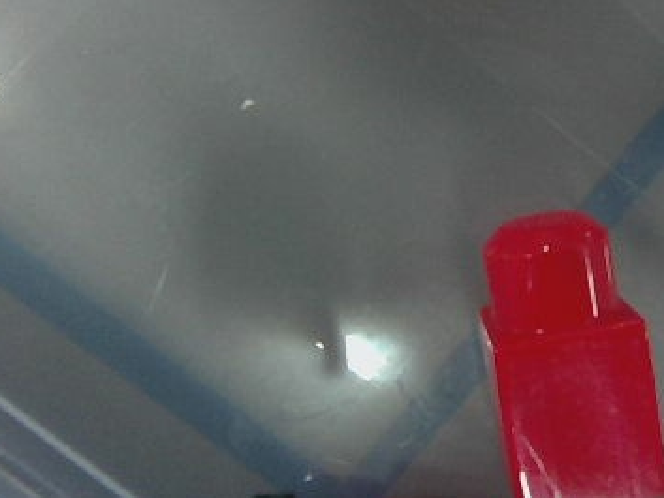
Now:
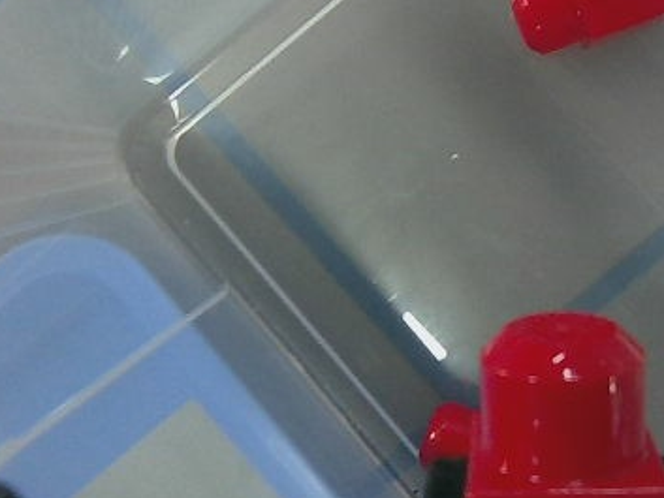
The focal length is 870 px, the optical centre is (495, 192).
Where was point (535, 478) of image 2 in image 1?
moved
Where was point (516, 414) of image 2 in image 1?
moved
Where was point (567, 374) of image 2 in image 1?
moved
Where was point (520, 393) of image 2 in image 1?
moved
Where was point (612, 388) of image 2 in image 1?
moved
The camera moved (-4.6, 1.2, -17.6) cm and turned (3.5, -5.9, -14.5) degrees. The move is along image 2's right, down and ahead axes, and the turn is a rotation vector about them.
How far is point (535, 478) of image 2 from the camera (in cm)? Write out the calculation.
In image 1: it moved, so can't triangulate
Estimated depth ≈ 12.8 cm
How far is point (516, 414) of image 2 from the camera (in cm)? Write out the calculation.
In image 1: it moved, so can't triangulate
Estimated depth ≈ 12.9 cm
